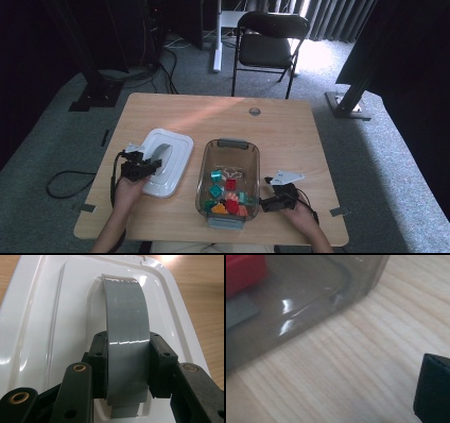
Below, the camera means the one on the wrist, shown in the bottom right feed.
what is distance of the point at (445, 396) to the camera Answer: 84 mm
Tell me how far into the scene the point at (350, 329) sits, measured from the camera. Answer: 146 mm
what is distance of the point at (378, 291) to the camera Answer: 165 mm
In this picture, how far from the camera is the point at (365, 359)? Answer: 136 mm
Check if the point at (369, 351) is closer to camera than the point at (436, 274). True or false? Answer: True
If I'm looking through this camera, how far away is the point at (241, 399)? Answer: 115 mm
